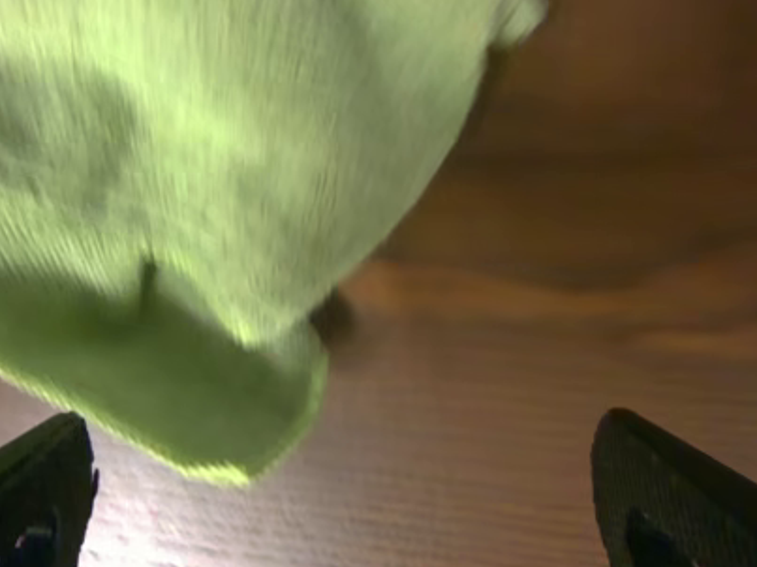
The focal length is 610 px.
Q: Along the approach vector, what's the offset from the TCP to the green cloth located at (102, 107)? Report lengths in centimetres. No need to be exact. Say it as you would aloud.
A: eight centimetres
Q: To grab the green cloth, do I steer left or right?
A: left
